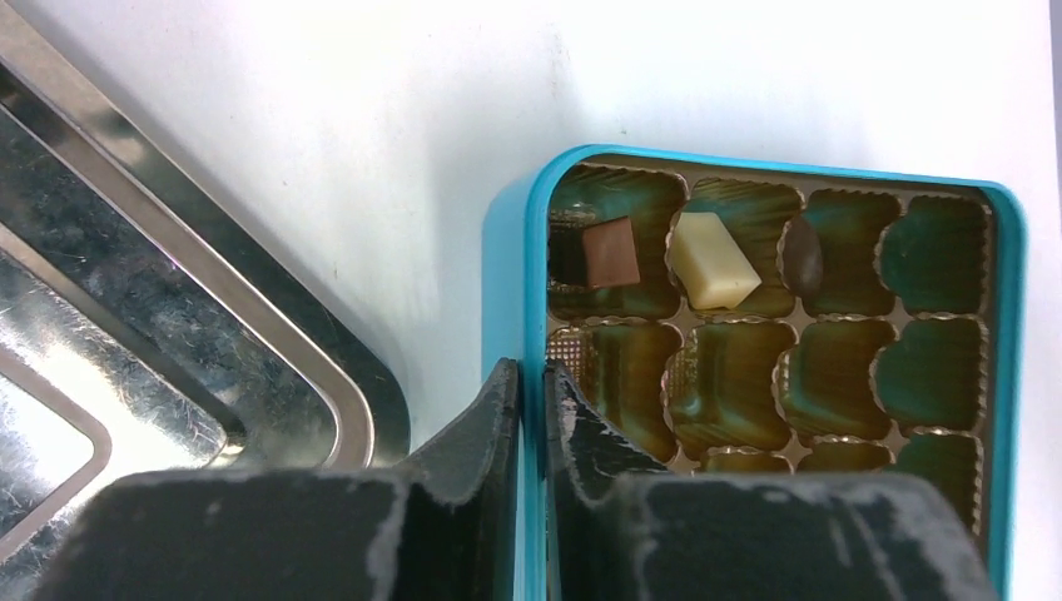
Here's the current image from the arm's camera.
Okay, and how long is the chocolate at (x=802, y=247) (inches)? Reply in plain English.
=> 1.1 inches.
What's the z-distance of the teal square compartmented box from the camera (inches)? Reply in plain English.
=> It's 7.6 inches away.
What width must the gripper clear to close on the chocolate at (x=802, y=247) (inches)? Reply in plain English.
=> My estimate is 0.5 inches.
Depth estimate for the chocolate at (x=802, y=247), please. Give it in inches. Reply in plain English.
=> Estimated at 7.3 inches.
